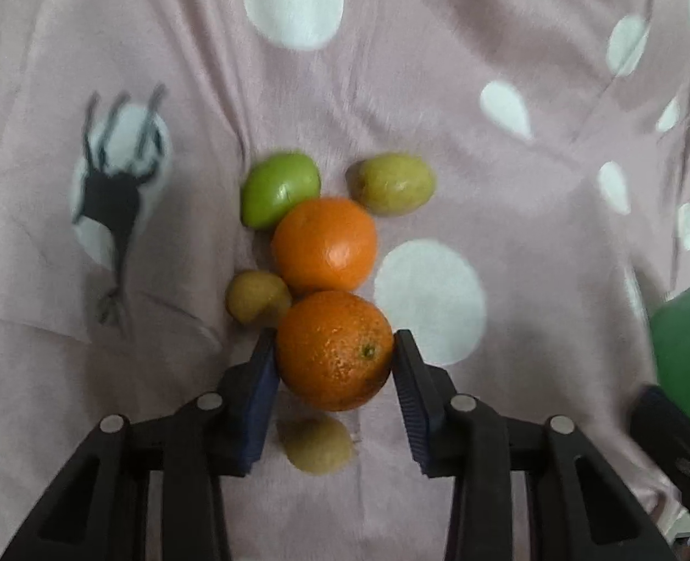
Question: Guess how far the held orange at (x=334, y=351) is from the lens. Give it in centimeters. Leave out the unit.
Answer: 10.0

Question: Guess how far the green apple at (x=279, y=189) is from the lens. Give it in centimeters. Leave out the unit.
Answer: 14.5

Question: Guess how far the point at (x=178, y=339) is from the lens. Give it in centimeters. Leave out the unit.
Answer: 9.8

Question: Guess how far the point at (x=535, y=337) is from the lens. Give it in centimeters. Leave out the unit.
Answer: 18.5

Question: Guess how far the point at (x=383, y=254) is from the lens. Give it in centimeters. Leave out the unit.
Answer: 17.8

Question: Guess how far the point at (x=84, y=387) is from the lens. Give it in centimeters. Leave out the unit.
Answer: 10.9

